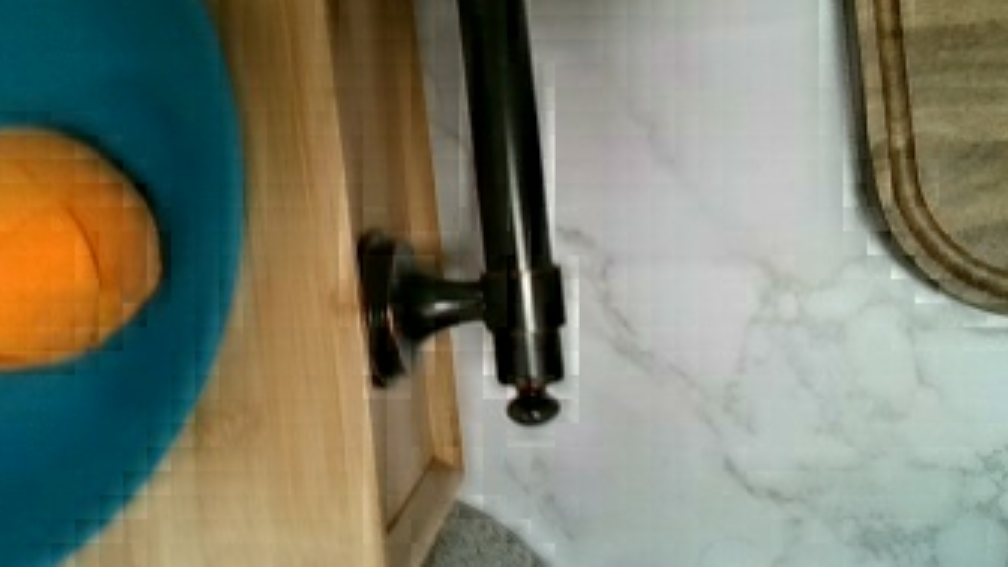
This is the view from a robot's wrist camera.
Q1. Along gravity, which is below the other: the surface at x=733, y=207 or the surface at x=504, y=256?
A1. The surface at x=733, y=207

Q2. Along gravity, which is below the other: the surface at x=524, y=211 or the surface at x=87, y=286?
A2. The surface at x=524, y=211

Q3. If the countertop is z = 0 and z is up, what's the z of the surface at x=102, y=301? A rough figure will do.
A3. 17 centimeters

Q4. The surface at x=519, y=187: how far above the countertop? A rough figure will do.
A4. 9 centimeters

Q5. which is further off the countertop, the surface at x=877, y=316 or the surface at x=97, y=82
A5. The surface at x=97, y=82

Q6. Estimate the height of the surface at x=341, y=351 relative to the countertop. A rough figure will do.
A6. 13 centimeters

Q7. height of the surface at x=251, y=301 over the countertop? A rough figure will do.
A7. 13 centimeters

